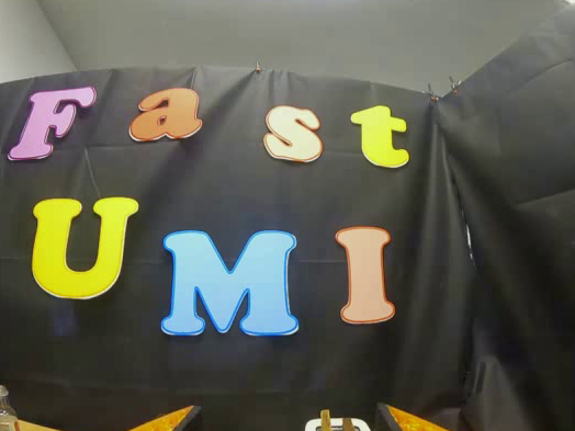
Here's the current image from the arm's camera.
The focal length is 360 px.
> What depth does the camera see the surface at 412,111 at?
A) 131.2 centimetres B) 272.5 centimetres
A
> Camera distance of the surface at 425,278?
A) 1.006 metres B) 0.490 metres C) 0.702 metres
A
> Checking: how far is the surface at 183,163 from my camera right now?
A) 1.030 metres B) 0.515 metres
A
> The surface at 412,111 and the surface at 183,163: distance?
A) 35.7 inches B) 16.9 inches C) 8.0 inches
A
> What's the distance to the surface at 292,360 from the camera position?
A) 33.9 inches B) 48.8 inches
A
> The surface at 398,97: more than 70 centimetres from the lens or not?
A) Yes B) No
A
